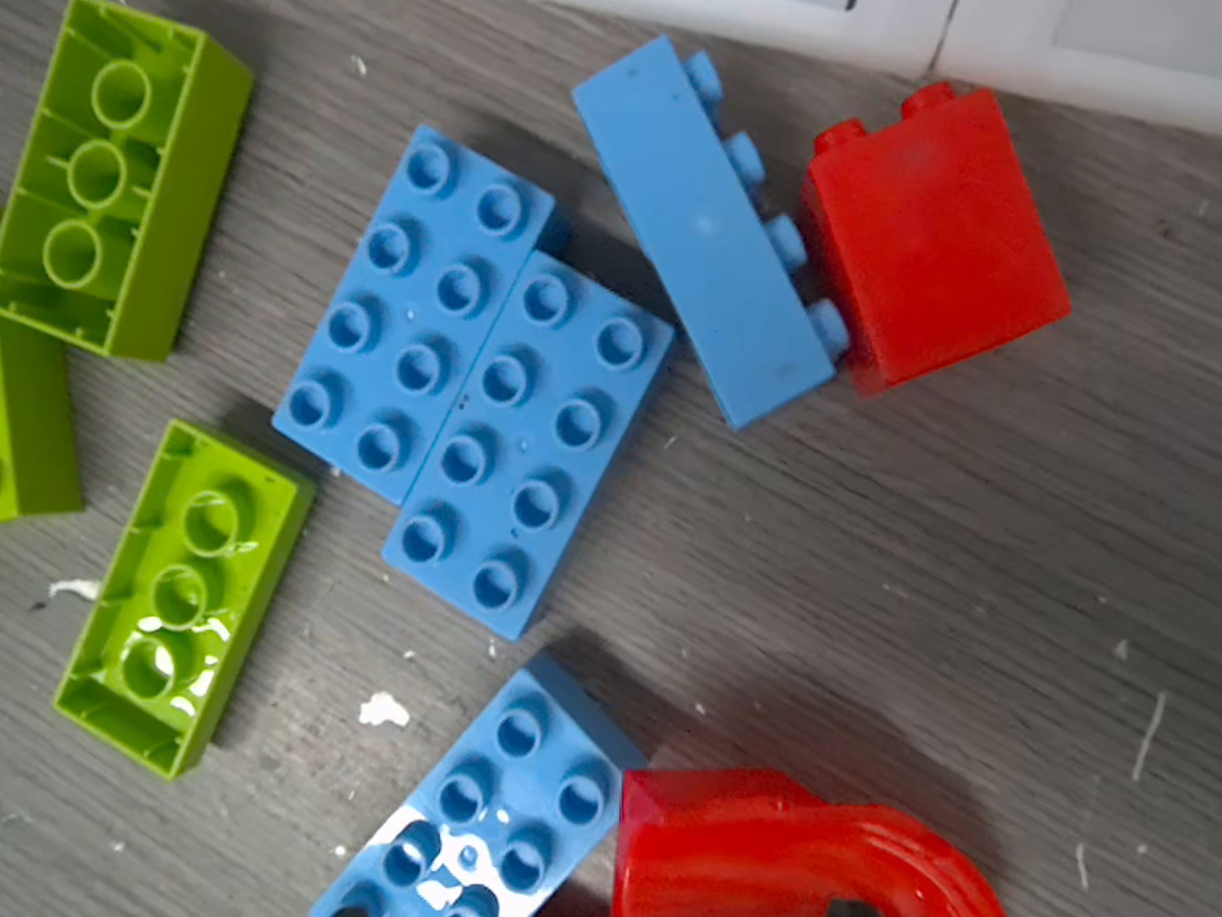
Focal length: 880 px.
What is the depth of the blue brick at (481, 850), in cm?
15.7
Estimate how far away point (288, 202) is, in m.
0.196
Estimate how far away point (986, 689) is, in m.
0.173
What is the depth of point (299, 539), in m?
0.193
